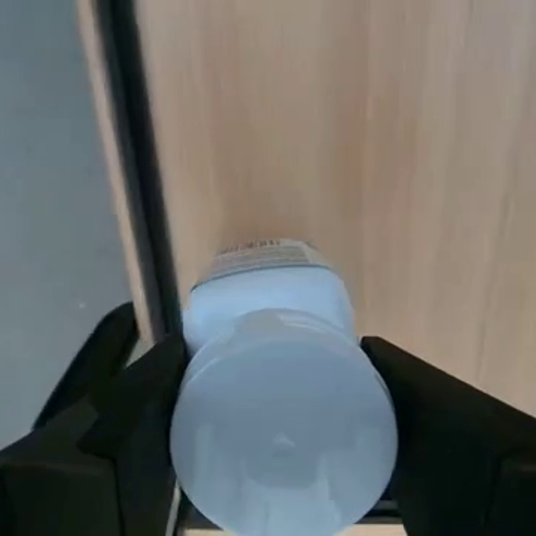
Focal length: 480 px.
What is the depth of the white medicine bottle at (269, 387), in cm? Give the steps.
True size: about 3.4 cm
Edges: (180, 387), (386, 387)
Size in pixels = 386 - 180 = 206 px
Depth = focal length * true size / size in pixels = 480 * 3.4 / 206 = 7.9 cm
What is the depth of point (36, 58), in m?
0.701
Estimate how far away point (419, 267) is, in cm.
15.9
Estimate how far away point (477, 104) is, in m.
0.137
